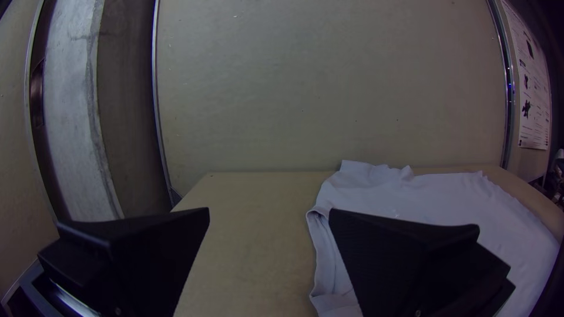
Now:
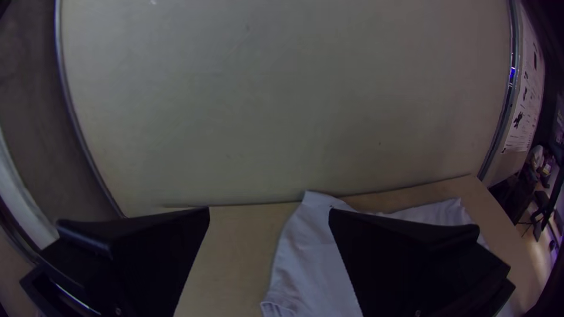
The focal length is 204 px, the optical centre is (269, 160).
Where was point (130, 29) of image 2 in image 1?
[215, 25]
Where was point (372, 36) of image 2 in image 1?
[375, 35]
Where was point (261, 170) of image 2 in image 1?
[305, 136]
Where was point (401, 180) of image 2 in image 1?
[425, 156]
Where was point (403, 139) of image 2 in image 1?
[418, 114]
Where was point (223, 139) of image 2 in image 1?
[277, 106]
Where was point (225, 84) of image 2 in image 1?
[280, 66]
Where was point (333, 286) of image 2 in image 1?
[376, 213]
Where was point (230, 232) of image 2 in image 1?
[276, 186]
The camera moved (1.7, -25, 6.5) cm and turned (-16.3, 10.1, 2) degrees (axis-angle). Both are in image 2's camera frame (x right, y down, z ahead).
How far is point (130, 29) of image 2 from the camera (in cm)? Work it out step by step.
Match in image 1: (215, 25)
Lens distortion: too large to triangulate
Depth by eye ≈ 24.4 cm
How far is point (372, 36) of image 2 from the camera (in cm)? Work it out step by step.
Match in image 1: (375, 35)
Lens distortion: too large to triangulate
Depth by eye ≈ 31.2 cm
